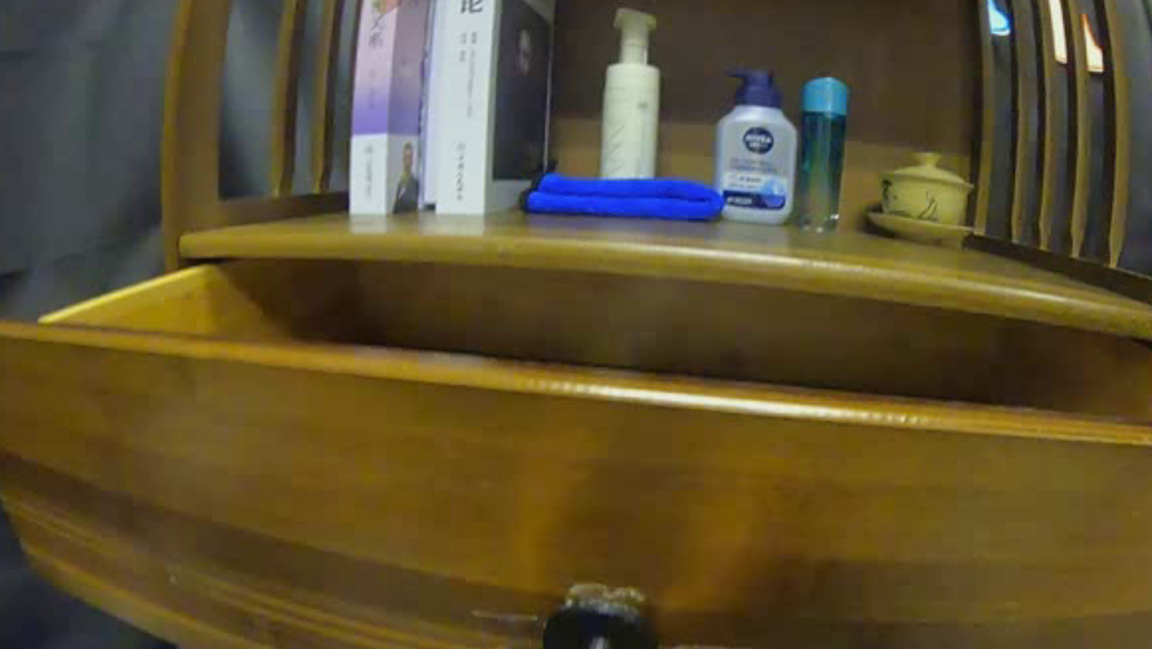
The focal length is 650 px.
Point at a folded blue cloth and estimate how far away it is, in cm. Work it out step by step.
Pixel: (621, 195)
Edge pixels: (528, 194), (725, 202)
Apparent span = sqrt((725 - 528)^2 + (202 - 194)^2) = 197 px
Real span ≈ 13.4 cm
Depth = focal length * real span / apparent span = 650 * 13.4 / 197 = 44.2 cm
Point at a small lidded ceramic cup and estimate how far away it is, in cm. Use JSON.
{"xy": [924, 191], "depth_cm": 43.4}
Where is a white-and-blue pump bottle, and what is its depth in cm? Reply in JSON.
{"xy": [756, 149], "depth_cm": 43.7}
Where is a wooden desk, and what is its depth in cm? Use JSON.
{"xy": [696, 257], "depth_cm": 25.7}
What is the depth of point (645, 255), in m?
0.26
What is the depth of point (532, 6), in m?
0.41
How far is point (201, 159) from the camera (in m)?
0.30
